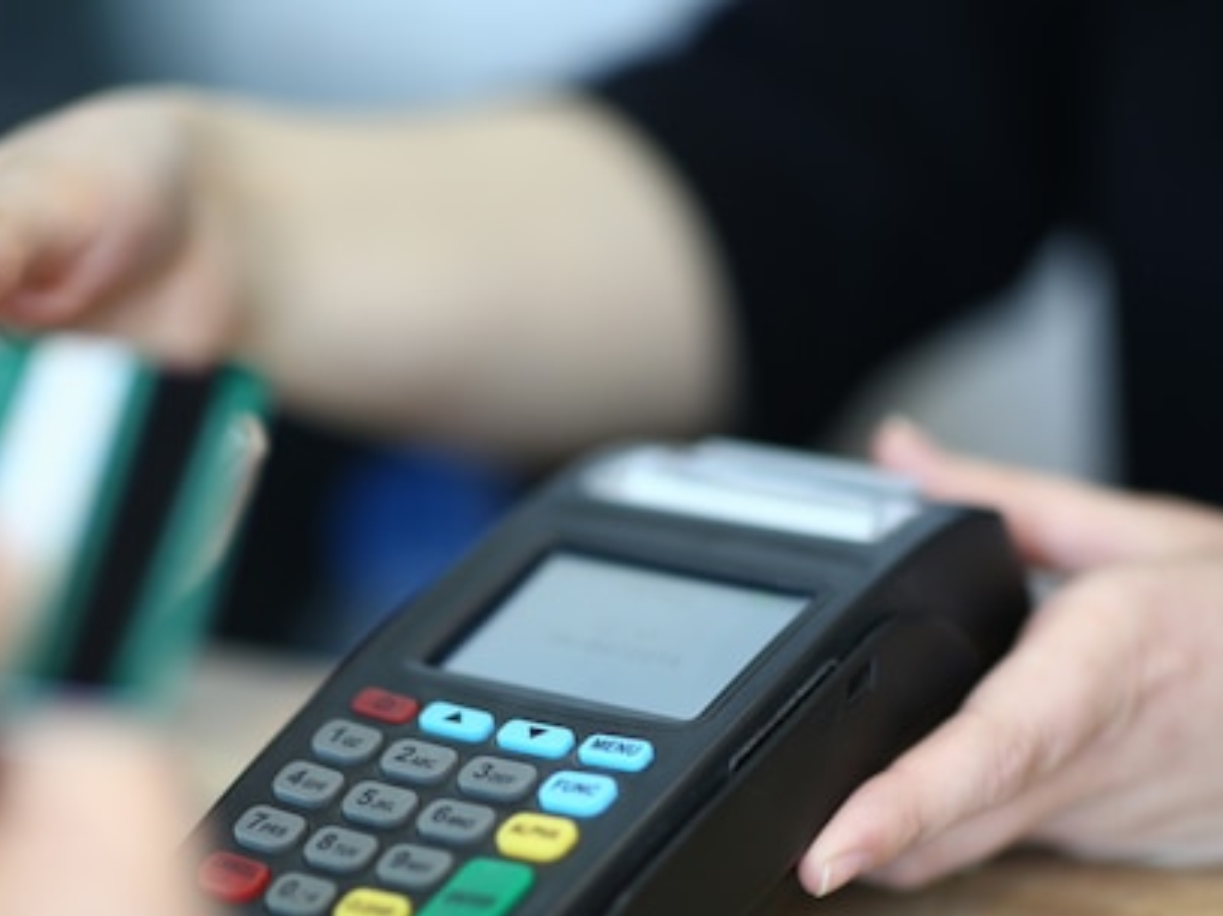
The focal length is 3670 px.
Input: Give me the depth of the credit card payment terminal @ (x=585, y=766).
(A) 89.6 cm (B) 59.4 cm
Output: B
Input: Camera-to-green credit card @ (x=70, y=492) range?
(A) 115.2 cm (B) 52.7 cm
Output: B
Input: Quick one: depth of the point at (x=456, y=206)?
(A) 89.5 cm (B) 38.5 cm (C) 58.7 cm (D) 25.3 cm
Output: A
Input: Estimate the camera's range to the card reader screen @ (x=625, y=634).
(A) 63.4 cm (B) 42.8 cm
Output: A
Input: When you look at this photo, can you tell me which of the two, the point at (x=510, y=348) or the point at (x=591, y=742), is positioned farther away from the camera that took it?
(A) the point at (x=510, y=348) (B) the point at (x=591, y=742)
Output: A
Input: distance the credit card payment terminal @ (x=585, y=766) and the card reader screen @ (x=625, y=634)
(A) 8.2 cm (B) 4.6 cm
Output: B
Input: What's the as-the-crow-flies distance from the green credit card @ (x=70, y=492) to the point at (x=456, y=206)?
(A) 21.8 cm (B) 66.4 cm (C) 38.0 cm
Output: C
